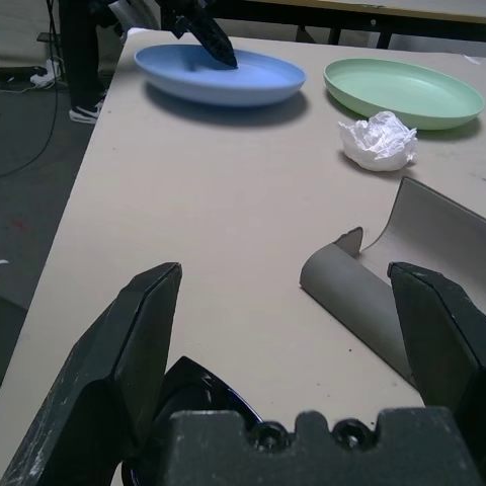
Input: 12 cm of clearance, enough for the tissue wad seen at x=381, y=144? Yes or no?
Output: Yes
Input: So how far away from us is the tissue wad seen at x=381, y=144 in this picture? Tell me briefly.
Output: Looking through the camera, the tissue wad seen at x=381, y=144 is about 33.9 cm away.
